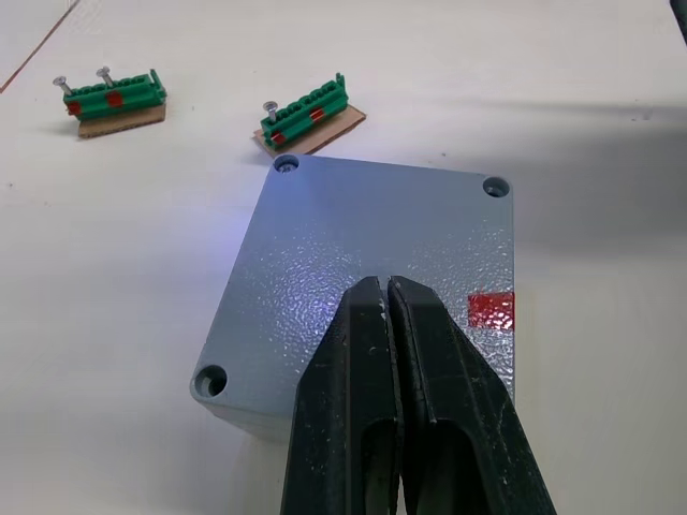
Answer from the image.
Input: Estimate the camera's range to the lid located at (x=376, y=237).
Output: roughly 0.114 m
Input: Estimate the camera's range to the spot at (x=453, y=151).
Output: roughly 0.201 m
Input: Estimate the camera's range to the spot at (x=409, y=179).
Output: roughly 0.124 m
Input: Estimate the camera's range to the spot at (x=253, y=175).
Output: roughly 0.199 m
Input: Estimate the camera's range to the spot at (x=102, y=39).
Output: roughly 0.267 m
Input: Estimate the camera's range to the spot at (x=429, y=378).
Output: roughly 0.063 m
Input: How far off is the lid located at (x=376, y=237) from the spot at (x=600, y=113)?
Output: roughly 0.172 m
